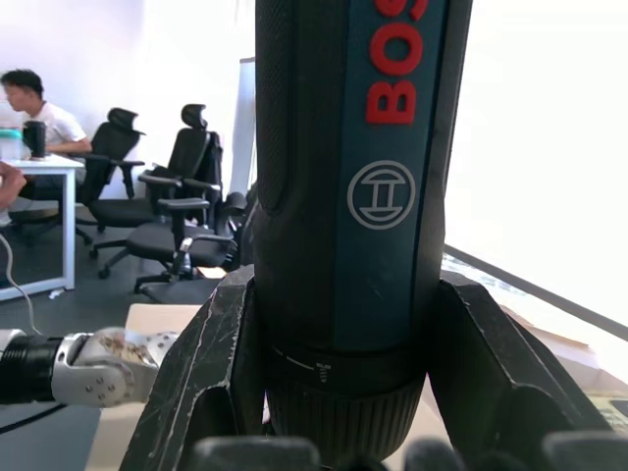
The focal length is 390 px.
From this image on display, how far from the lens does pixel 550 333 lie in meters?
0.682

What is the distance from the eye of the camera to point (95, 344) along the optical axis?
343 millimetres

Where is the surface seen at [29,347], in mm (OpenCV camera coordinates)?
(-262, 107, 347)

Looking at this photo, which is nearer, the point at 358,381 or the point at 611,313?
the point at 358,381

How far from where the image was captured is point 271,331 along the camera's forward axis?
7.7 centimetres

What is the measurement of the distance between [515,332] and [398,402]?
3.0cm

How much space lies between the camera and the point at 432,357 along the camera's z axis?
83 mm

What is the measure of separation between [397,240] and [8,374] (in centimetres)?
40.9

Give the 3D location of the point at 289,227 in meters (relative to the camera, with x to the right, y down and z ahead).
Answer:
(-0.004, -0.001, 0.066)

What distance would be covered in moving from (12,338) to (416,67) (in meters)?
0.434

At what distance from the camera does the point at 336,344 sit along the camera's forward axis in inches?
2.80

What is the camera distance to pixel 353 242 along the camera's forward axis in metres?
0.064

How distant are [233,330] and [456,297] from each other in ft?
0.137

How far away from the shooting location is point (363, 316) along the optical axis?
7.0 cm

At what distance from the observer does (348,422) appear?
0.259 feet

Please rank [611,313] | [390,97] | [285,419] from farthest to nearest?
[611,313] → [285,419] → [390,97]

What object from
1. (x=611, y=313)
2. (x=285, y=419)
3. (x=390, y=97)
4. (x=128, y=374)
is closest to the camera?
(x=390, y=97)

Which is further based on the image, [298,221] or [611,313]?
[611,313]

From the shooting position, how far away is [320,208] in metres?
0.063

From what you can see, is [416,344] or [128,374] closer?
[416,344]

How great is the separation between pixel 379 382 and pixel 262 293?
0.029 m

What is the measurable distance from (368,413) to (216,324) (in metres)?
0.037

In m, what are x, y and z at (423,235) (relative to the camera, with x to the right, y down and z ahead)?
(0.019, 0.001, 0.067)
